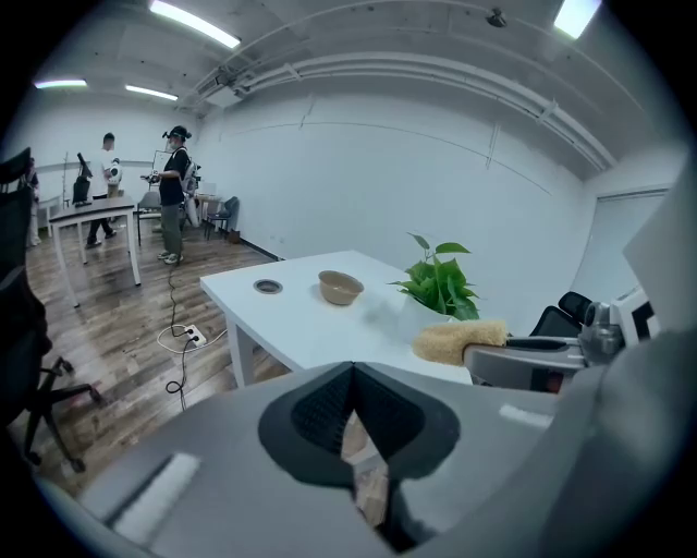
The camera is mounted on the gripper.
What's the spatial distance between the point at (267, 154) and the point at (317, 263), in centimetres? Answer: about 262.2 cm
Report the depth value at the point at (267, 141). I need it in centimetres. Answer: about 195.5 cm
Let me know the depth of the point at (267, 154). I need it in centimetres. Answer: about 201.7 cm
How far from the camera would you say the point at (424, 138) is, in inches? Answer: about 52.2 in
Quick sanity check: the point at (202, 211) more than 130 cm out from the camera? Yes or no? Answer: yes
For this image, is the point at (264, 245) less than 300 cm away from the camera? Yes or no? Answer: yes
